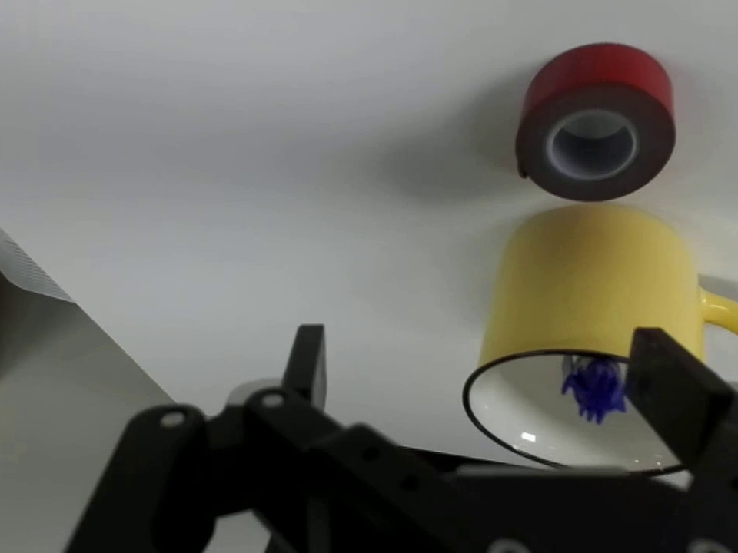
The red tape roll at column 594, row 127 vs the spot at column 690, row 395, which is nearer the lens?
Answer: spot at column 690, row 395
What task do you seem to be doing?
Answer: You seem to be reaching toward the yellow mug, perhaps to grasp it or the blue object inside it.
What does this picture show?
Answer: A yellow mug lies on its side on a white surface with a small blue object inside it, next to a roll of red tape and in front of a black gripper.
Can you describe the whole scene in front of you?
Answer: A yellow mug with a dark rim and white interior is lying on its side on a white surface, with a small, spiky-looking blue object inside. A roll of red tape sits just beyond the mug. Your black gripper fingers reach in from the bottom of the view, and a greyish area is visible past the edge of the surface at the lower left.
